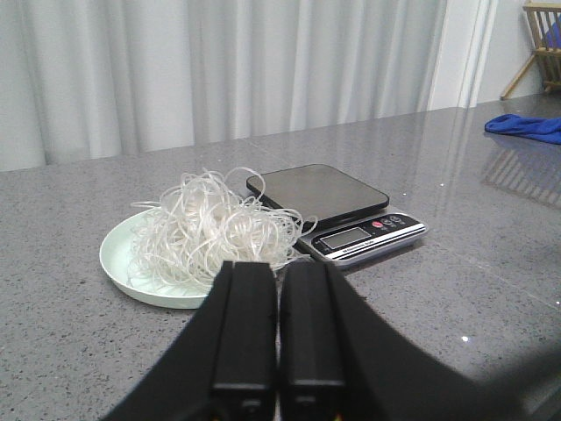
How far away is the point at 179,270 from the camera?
0.38 meters

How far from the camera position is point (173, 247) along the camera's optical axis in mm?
381

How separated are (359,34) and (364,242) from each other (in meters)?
0.63

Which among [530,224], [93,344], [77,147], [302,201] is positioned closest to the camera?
[93,344]

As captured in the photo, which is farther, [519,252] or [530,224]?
[530,224]

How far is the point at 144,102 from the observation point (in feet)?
2.48

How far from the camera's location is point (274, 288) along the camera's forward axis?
0.10 meters

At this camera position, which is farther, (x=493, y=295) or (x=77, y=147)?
(x=77, y=147)

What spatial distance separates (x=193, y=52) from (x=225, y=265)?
2.359ft

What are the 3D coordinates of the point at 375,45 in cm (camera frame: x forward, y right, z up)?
(99.4, 21.7, 33.6)

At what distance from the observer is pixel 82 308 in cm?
36.8

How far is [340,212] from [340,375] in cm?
40.1

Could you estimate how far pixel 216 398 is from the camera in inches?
2.77

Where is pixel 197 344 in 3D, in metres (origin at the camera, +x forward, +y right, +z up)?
(0.078, -0.015, -0.028)

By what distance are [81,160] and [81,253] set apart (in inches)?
12.67

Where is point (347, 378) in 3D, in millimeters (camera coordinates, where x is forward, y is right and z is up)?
(75, 12, -33)

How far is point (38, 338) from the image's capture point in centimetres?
33.4

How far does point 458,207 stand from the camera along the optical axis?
1.928 ft

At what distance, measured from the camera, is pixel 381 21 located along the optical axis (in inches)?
38.60

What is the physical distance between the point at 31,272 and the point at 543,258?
527 millimetres

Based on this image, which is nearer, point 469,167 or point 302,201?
point 302,201

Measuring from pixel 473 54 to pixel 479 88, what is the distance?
0.12 metres

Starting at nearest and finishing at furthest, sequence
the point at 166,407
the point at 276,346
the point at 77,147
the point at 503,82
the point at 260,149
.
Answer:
1. the point at 166,407
2. the point at 276,346
3. the point at 77,147
4. the point at 260,149
5. the point at 503,82
